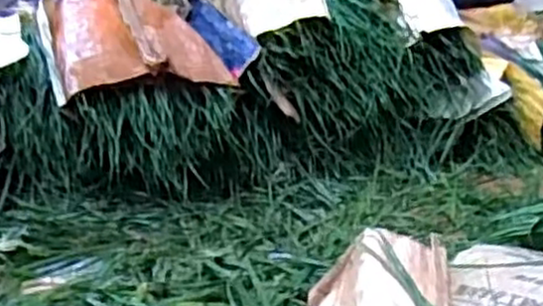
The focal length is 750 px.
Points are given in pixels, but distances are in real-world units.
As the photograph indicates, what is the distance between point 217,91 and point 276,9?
1.039 feet

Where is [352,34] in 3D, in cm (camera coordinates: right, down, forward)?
(19.4, -28.1, 178.2)

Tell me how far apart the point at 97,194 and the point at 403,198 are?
0.693m

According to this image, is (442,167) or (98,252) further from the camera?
(442,167)

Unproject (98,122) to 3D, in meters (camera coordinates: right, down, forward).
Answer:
(-0.353, -0.062, 1.562)

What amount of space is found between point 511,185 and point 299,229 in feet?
2.303

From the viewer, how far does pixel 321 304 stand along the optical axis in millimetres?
943

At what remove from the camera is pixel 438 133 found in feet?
6.491

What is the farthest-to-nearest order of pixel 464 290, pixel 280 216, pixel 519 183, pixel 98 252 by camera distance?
1. pixel 519 183
2. pixel 280 216
3. pixel 98 252
4. pixel 464 290

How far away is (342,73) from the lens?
1.787 m

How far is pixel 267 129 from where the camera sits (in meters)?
1.784

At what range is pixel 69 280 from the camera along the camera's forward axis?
49.07 inches

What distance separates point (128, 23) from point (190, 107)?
273 millimetres

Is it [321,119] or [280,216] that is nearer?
[280,216]

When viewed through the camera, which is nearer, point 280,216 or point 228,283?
point 228,283

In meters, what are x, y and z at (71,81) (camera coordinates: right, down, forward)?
(-0.417, -0.148, 1.600)

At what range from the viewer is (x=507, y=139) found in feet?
6.888

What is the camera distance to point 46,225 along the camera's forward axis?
152.4 cm

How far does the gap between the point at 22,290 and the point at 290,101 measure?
78.4 cm

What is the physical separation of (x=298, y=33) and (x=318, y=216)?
1.415ft

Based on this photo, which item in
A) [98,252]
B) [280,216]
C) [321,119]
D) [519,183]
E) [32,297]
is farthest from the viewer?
[519,183]

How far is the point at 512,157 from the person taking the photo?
2093 mm

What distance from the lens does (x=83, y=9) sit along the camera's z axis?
6.279 feet
